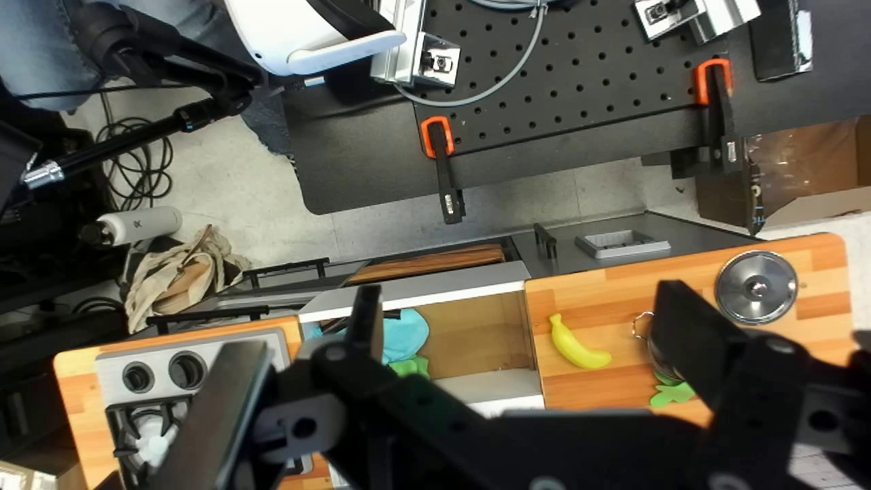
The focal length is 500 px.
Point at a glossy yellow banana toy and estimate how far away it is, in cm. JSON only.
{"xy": [588, 358], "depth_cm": 65.8}
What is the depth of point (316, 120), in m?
0.559
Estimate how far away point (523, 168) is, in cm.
54.7
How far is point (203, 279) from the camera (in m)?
1.280
